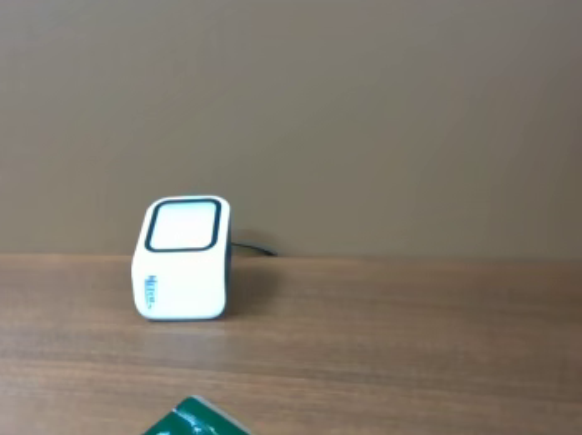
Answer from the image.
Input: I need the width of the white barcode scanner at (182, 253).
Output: My estimate is 3.7 inches.
